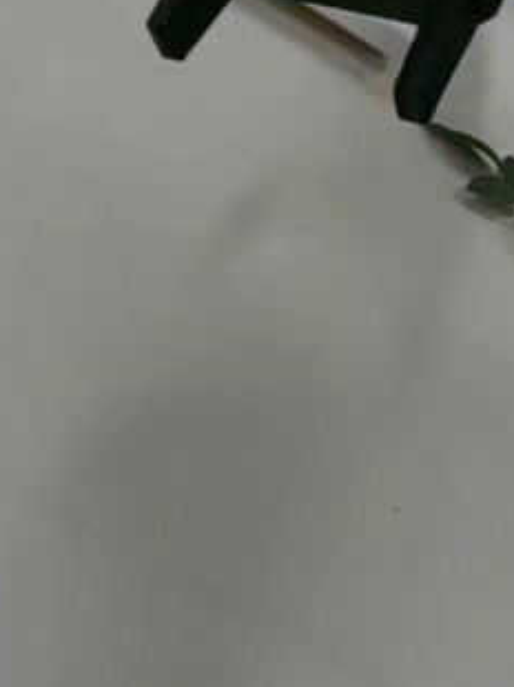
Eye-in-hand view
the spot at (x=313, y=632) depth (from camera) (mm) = 361
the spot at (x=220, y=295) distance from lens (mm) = 448
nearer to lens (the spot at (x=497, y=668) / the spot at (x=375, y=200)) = spot at (x=497, y=668)
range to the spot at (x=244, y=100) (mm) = 565
